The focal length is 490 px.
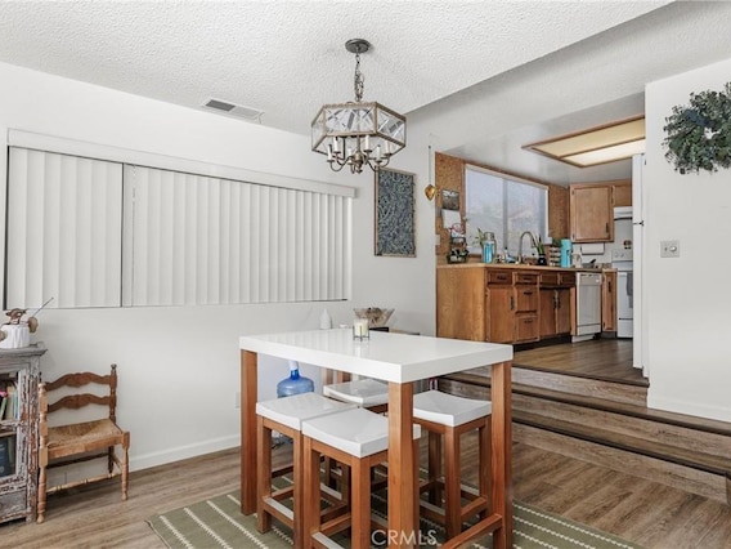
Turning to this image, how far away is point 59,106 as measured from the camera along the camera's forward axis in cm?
298

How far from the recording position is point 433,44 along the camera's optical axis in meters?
2.55

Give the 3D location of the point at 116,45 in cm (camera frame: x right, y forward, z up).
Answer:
(-131, 259, 120)

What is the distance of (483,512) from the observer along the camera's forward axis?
2395 millimetres

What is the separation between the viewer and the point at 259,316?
12.3 feet

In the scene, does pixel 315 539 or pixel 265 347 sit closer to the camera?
pixel 315 539

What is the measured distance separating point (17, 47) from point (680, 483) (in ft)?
14.3

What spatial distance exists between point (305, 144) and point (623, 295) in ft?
14.8

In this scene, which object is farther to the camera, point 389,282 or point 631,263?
point 631,263

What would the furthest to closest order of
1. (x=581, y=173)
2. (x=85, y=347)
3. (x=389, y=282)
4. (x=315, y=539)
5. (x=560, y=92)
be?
(x=581, y=173) → (x=389, y=282) → (x=560, y=92) → (x=85, y=347) → (x=315, y=539)

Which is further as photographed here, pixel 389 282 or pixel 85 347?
pixel 389 282

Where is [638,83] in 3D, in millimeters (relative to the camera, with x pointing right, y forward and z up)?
(1890, 3308, 1320)

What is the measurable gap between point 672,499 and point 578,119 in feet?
9.14

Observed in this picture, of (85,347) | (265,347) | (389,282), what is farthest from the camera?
(389,282)

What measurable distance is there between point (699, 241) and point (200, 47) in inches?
127

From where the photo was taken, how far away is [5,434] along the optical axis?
2497 mm

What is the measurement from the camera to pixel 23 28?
2433mm

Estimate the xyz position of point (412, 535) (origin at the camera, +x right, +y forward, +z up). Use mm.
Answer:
(169, 1736, -933)

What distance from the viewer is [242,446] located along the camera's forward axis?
102 inches

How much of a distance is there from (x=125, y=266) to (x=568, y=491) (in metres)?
3.07

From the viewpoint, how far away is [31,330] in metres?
2.74

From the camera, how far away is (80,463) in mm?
2991

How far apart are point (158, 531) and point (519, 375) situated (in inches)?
119
